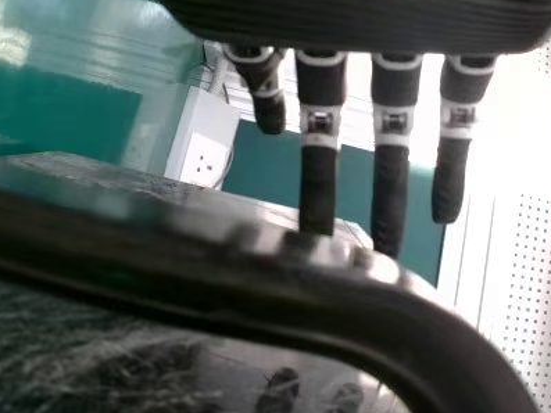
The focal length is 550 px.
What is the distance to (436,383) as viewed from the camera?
0.046 metres

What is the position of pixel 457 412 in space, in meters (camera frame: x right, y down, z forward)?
(0.016, 0.020, 0.047)

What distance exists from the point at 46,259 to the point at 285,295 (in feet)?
0.067

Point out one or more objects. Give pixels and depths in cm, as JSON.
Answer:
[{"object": "door handle", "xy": [301, 301], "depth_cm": 4.5}]

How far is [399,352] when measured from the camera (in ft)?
0.149

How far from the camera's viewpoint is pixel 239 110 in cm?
70.9

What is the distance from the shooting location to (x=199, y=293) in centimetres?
4.5

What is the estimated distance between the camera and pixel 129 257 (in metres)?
0.044

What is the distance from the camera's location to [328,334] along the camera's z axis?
4.5 centimetres

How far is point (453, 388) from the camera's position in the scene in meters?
0.046

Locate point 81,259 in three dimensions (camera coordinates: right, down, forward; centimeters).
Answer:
(-1.6, 0.5, 4.4)

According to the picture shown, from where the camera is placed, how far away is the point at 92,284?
4.5 centimetres
